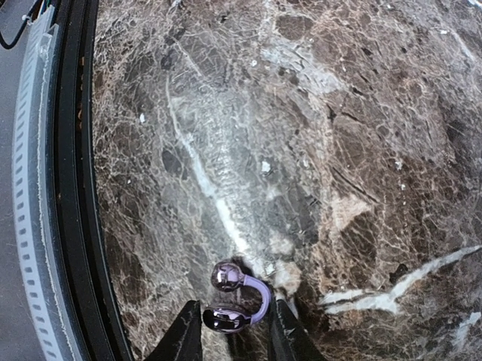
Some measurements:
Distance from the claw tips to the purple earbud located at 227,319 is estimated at 0.3 in.
